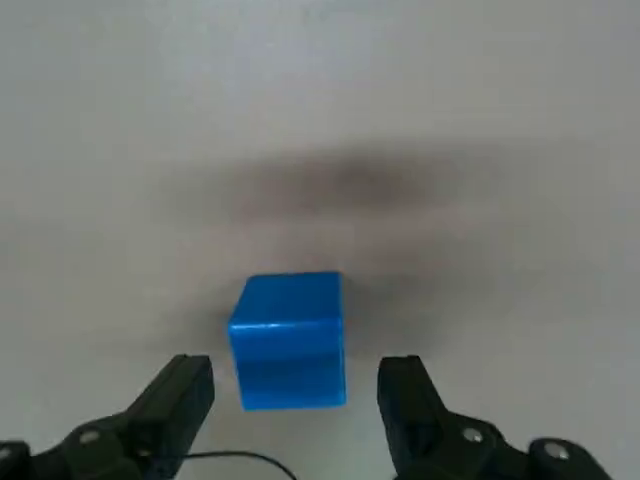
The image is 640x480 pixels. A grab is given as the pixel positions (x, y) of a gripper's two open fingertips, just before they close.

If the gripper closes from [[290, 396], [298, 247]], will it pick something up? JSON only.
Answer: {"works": true}

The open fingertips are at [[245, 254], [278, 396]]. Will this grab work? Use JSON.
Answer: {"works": true}

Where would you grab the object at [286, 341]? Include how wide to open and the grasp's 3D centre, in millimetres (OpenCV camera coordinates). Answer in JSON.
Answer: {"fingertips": [[225, 330], [364, 327]], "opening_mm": 71, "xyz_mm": [-14, 43, 197]}

